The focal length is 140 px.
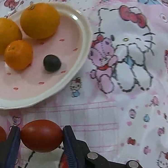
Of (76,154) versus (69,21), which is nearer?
(76,154)

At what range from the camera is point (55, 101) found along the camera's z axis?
6.45 inches

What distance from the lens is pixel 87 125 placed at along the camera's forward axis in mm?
145

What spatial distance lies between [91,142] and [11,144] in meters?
0.09

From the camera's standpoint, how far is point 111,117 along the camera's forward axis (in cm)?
14.4

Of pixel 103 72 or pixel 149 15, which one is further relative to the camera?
pixel 149 15

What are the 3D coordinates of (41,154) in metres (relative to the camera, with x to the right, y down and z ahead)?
(-0.046, 0.082, 0.143)

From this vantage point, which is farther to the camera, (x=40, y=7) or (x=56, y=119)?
(x=40, y=7)

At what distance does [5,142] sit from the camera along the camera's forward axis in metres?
0.08

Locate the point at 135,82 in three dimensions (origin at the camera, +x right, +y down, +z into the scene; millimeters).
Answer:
(59, -2, 154)

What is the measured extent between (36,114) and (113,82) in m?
0.10

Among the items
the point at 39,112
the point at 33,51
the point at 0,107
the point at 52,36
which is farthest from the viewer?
the point at 52,36

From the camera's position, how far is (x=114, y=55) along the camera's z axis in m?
0.17

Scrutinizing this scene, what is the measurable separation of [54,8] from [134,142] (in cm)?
20.7

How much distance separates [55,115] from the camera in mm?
157

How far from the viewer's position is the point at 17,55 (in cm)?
17.0

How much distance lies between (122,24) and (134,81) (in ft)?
0.28

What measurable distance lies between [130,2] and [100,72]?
0.458ft

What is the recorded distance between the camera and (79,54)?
0.17m

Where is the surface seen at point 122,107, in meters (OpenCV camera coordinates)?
(0.043, 0.024, 0.146)

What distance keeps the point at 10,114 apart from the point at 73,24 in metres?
0.16

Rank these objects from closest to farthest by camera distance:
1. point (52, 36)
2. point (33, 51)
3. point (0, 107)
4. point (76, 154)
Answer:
point (76, 154), point (0, 107), point (33, 51), point (52, 36)

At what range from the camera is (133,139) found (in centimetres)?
12.7
